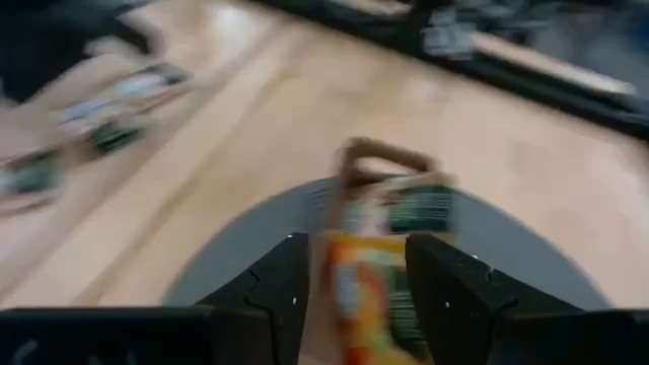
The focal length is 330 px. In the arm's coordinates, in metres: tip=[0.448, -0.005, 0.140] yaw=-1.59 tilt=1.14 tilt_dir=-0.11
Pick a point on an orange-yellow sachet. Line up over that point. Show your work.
Orange-yellow sachet: at (367, 279)
Where the gripper would land: (299, 364)
Offset right in the image ≈ 0.031 m
Offset up in the image ≈ 0.033 m
Image right, in the arm's axes = (cos(yaw), sin(yaw)) = (cos(-1.59), sin(-1.59)) = (-0.019, -1.000)
Image up, in the arm's axes = (-sin(yaw), cos(yaw)) = (1.000, -0.019)
Move = offset right * image right + offset up * image up = 0.031 * (-0.019, -1.000) + 0.033 * (1.000, -0.019) = (0.032, -0.032) m
Goal = tip + move = (0.448, -0.005) + (0.032, -0.032) = (0.480, -0.037) m
Distance to move = sqrt(0.032^2 + (-0.032)^2) = 0.045 m
Lined up before moving (within 0.02 m)? 0.045 >= 0.02, so no
